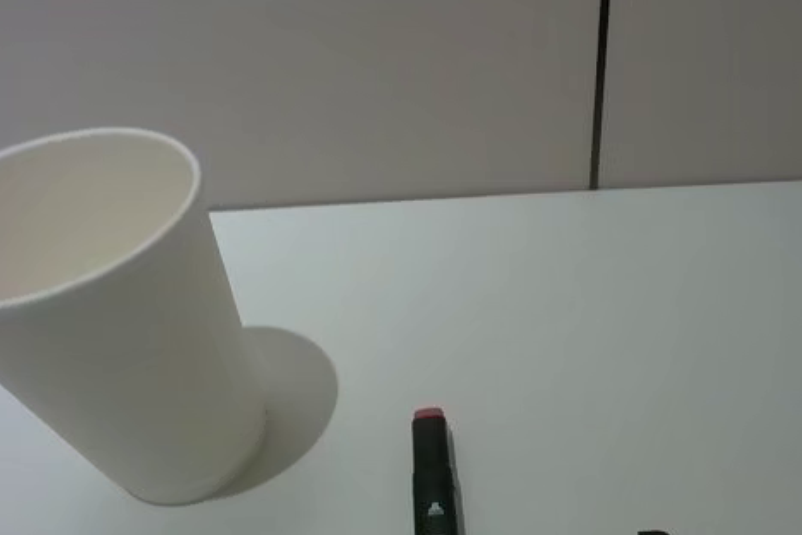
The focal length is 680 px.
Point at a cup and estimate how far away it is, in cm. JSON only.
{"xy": [84, 290], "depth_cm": 15.9}
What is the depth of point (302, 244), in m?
0.347
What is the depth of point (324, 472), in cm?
25.1
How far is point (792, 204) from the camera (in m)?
0.333
